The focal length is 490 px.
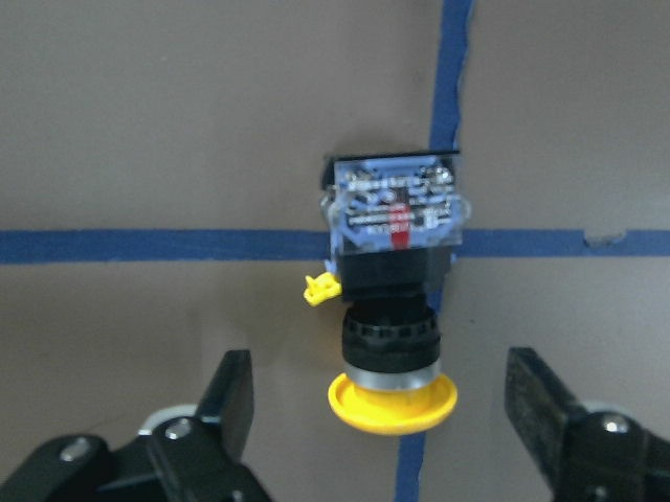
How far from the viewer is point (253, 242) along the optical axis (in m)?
0.150

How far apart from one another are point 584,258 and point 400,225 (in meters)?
0.084

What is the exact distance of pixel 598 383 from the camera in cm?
18.6

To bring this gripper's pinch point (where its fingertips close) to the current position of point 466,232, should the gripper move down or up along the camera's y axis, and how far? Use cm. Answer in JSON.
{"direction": "up", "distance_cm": 4.4}

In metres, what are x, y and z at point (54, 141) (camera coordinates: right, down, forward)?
(-0.078, -0.029, 0.133)

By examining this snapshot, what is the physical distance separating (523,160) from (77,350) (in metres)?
0.152

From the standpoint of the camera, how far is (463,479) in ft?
0.618

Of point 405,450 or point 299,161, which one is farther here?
point 405,450

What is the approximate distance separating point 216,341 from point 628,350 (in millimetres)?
151

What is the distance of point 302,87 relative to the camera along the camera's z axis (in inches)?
5.48

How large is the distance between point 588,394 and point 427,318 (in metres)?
0.092

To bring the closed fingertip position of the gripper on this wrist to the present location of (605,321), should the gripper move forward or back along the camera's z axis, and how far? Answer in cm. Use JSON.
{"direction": "forward", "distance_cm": 2.0}

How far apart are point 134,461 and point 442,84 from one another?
12.6 centimetres

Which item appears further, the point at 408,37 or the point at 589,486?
the point at 408,37

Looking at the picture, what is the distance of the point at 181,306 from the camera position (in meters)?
0.152

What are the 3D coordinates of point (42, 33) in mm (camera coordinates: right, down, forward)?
(-77, -55, 125)

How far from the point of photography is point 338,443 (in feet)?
0.575

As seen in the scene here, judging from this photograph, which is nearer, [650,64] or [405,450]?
[650,64]

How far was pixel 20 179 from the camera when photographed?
0.134m

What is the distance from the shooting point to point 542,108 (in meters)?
0.154

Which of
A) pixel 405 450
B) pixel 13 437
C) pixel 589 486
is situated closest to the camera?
pixel 589 486

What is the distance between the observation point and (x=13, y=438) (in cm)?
15.5

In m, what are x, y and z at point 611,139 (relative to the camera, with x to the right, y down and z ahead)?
(0.088, -0.036, 0.160)

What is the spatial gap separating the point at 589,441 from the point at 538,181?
8.8cm

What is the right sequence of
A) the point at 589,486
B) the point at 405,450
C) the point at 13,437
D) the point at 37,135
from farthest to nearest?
the point at 405,450
the point at 13,437
the point at 37,135
the point at 589,486

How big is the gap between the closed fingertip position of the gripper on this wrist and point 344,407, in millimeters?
20

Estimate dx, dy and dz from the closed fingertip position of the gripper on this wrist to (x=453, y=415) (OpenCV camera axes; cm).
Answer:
(2.9, 2.2, 2.0)
